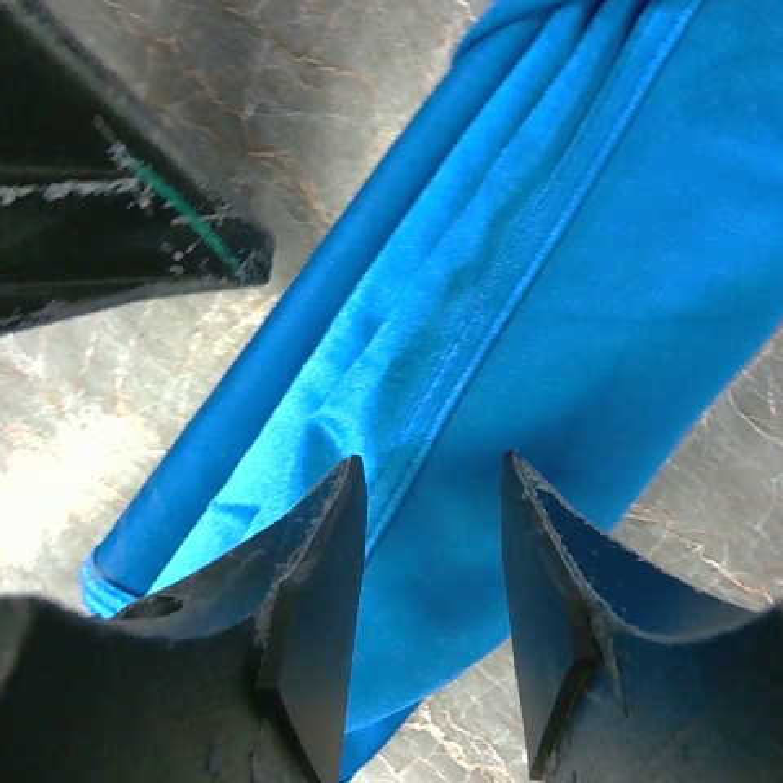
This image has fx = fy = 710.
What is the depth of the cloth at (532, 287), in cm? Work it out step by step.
Actual size ≈ 9.0 cm
Endpoints: (375, 171), (701, 412)
Size in the image = √((701 - 375)² + (412 - 171)²) = 405 px
Distance = focal length × actual size / size in the image = 710 × 9.0 / 405 = 15.8 cm
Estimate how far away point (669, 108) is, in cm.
14.4
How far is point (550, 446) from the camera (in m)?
0.161
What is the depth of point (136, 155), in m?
0.128
